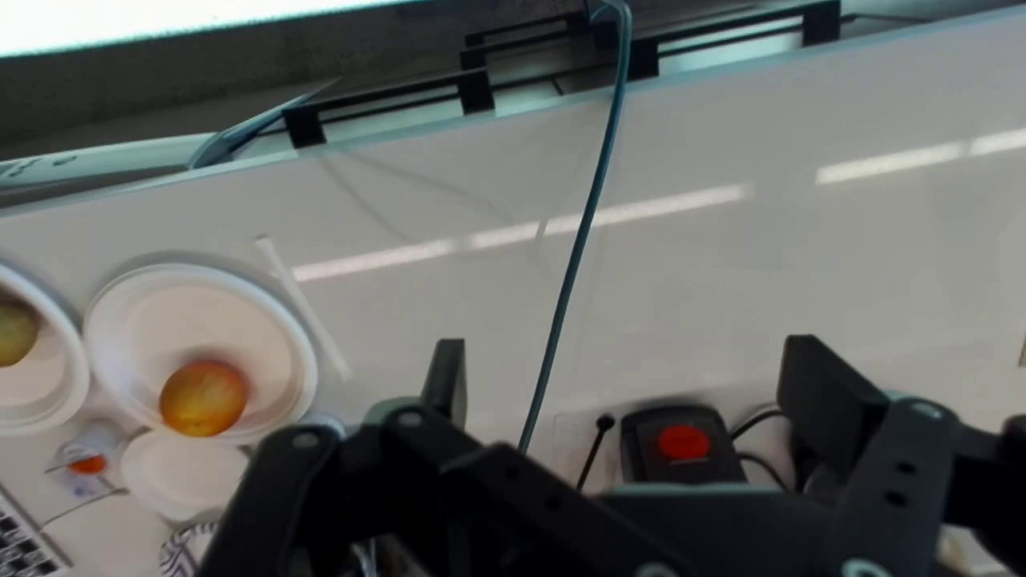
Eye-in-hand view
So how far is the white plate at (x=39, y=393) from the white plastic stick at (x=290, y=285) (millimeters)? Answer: 308 mm
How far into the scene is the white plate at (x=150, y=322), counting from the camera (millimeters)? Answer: 596 mm
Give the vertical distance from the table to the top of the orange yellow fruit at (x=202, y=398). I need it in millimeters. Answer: 57 mm
